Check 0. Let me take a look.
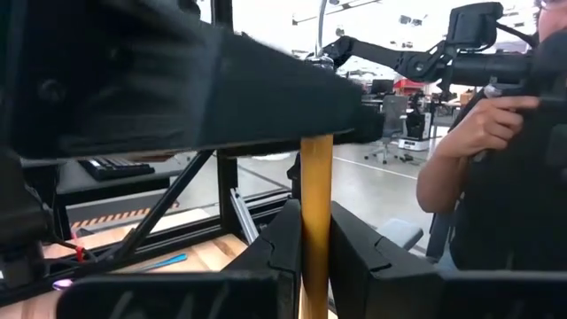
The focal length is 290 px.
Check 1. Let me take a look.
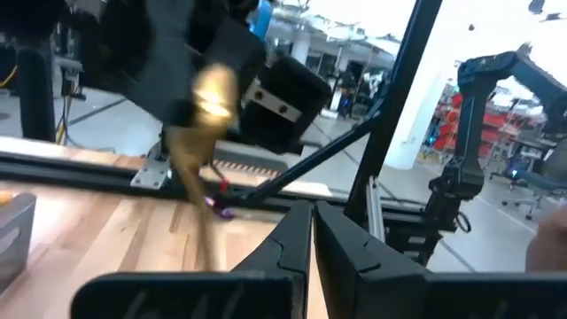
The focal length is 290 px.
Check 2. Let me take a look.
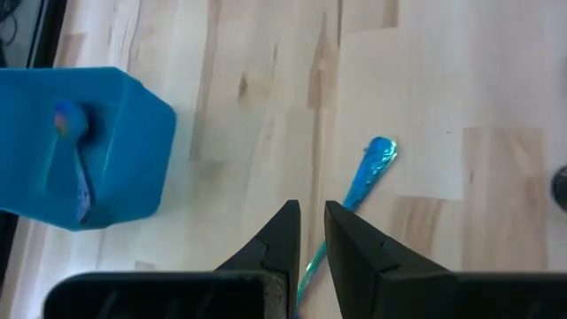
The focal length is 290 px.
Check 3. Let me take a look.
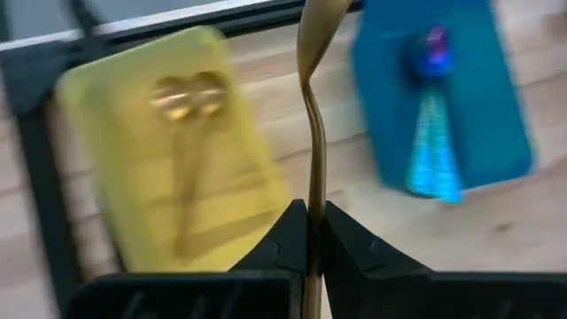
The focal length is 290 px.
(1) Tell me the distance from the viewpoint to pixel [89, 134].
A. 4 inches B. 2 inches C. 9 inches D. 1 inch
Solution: C
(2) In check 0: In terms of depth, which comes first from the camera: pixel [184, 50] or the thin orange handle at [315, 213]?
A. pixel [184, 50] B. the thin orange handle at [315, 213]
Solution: A
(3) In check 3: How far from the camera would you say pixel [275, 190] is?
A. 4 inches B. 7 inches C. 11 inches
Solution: C
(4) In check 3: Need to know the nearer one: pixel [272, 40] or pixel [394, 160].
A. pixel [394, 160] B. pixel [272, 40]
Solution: A
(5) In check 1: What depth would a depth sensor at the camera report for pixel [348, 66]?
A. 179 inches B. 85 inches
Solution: A
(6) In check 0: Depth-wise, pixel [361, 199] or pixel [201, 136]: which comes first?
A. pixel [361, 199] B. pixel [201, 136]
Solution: B
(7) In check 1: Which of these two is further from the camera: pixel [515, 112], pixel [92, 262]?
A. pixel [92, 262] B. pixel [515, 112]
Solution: B
